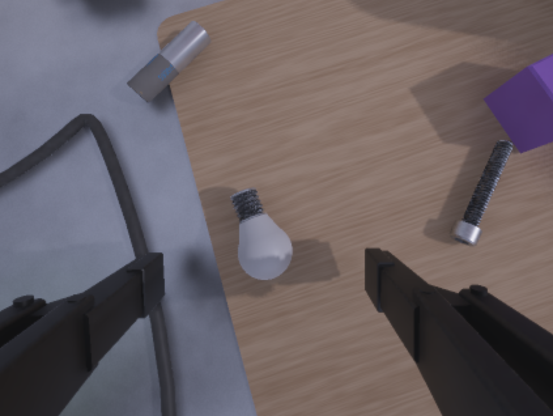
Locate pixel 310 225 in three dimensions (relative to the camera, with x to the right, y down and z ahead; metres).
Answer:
(0.018, 0.008, 0.157)

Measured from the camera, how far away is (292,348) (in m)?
0.153

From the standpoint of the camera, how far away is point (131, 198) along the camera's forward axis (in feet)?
0.536

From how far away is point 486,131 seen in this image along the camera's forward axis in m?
0.154

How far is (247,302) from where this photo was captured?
156 mm

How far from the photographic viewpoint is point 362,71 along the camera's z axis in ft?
0.531

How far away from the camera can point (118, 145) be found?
0.558 feet

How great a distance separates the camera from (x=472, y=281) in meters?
0.149

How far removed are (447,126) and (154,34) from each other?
6.96 inches

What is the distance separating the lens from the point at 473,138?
15.5 centimetres

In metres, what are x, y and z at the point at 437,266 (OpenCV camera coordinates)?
(0.080, 0.028, 0.151)
